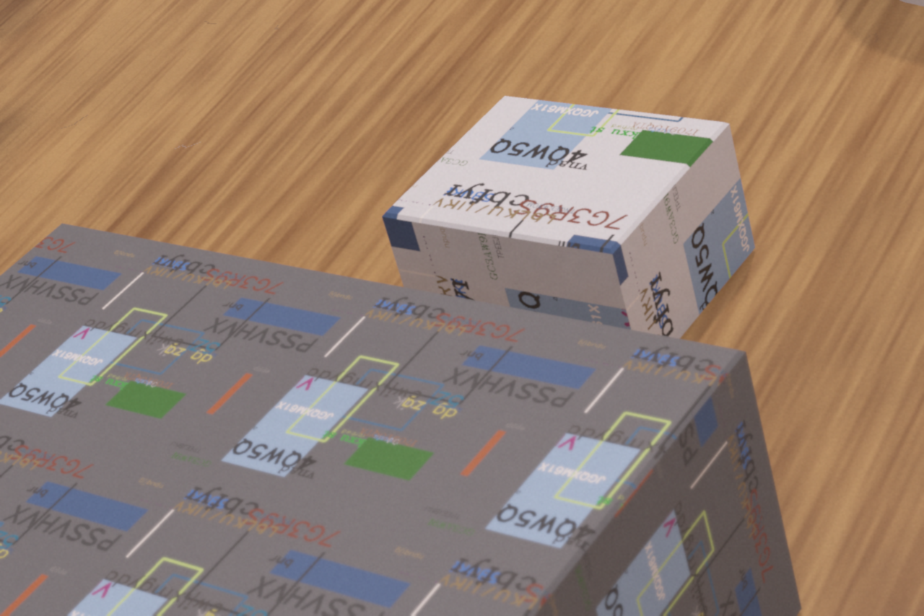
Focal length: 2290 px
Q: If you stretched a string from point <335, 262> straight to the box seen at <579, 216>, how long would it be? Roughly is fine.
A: ~0.10 metres
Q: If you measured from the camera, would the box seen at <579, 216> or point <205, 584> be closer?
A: Point <205, 584>
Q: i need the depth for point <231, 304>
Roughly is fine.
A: ~0.45 metres
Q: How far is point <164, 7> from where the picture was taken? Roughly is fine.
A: ~0.73 metres
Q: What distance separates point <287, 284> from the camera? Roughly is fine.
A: ~0.45 metres
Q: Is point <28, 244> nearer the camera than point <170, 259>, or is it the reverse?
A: Point <170, 259>
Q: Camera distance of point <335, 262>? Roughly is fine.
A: ~0.57 metres
